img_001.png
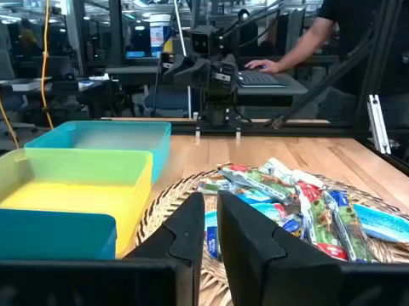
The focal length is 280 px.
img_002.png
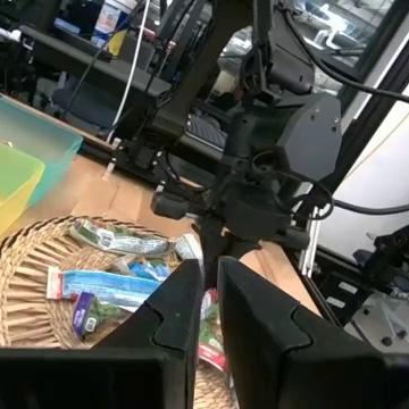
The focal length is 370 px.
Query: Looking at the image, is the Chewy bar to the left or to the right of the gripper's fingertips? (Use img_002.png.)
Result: left
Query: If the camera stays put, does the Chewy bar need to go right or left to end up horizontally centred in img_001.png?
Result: left
